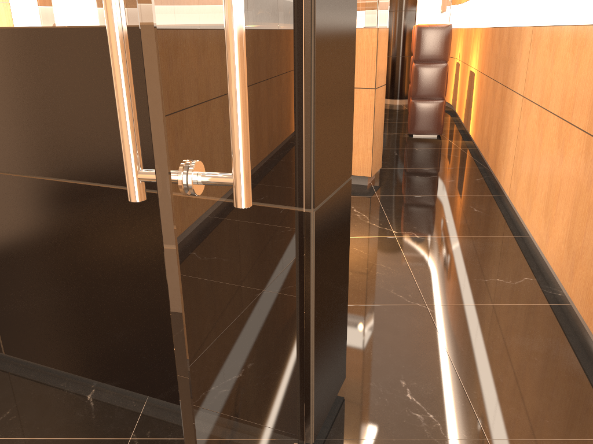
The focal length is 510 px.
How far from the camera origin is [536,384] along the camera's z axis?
2.20m

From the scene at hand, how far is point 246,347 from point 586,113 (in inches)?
94.8

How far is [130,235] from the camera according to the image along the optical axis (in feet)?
5.96

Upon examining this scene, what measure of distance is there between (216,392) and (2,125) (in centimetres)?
155

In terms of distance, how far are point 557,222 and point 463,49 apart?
612 centimetres

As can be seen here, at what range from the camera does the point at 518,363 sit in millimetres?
2343

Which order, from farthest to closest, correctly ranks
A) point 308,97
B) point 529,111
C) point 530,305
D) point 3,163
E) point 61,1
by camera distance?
1. point 529,111
2. point 530,305
3. point 3,163
4. point 61,1
5. point 308,97

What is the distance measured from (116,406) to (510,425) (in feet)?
5.12

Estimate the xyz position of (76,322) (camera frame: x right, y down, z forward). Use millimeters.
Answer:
(-895, 408, 2087)

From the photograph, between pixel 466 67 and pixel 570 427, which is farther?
pixel 466 67

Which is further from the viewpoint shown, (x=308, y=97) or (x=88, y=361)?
(x=88, y=361)

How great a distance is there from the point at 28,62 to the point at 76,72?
0.67 feet

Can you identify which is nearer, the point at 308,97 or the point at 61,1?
the point at 308,97

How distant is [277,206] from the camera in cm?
117

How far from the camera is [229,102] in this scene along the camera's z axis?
2.05 ft

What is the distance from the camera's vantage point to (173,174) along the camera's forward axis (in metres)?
0.61

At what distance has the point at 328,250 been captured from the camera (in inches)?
66.8

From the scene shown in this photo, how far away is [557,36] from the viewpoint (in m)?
3.21

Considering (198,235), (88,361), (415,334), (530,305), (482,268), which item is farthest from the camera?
(482,268)

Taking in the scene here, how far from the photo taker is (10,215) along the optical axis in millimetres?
2021

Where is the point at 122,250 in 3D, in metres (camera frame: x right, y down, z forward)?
(-0.63, 0.10, 1.86)

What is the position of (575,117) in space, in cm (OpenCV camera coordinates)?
(151, -57, 278)

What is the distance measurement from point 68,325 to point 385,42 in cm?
383
